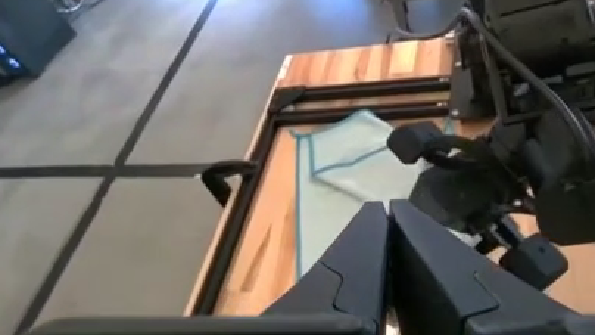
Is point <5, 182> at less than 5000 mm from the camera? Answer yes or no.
yes
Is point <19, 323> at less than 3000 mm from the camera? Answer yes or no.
yes
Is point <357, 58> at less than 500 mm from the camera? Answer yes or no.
no
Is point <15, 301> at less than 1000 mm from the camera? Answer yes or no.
no
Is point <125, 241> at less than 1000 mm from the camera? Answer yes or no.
no
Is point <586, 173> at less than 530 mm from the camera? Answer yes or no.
yes
